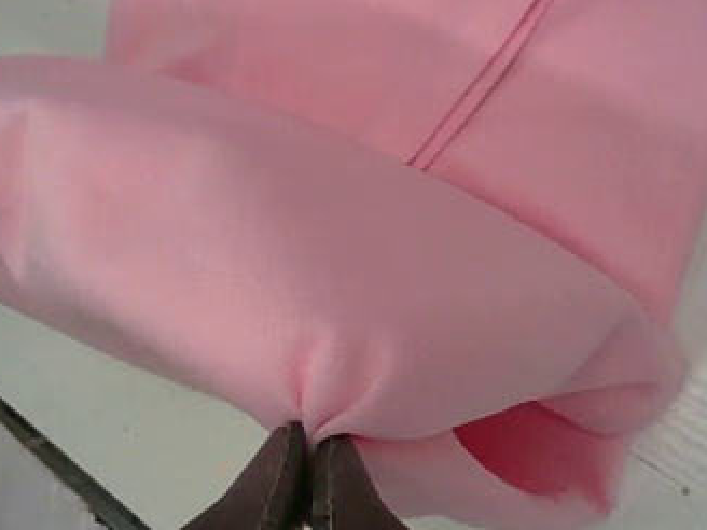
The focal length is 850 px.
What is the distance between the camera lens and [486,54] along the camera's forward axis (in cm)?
27.3

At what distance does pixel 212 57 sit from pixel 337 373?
0.223 metres

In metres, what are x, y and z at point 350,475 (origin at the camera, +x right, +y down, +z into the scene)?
(0.000, 0.030, 0.117)

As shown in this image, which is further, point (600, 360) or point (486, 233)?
point (600, 360)

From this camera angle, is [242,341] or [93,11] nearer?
[242,341]

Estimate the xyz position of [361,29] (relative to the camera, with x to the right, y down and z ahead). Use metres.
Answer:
(0.003, -0.079, 0.297)

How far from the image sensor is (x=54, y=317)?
0.199 meters

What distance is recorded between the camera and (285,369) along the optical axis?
146mm

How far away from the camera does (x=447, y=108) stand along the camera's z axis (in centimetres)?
28.2

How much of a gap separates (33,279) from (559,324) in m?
0.120

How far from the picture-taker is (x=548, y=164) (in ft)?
0.876

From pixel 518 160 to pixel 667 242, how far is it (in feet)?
0.173

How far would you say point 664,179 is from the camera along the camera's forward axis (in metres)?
0.249

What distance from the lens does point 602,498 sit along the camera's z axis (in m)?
0.265

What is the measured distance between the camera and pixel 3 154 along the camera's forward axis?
0.198 metres

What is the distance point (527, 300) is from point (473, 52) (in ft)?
0.388

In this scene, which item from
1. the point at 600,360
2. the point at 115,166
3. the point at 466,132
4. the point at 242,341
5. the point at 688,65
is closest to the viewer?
the point at 242,341

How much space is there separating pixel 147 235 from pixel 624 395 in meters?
0.151

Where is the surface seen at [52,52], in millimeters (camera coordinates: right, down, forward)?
(-136, -95, 391)

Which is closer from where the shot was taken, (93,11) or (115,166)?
(115,166)

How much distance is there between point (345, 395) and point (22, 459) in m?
0.341

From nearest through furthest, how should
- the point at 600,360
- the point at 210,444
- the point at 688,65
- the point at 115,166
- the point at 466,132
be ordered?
the point at 115,166 → the point at 600,360 → the point at 688,65 → the point at 466,132 → the point at 210,444

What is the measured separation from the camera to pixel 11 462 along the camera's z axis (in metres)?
0.432
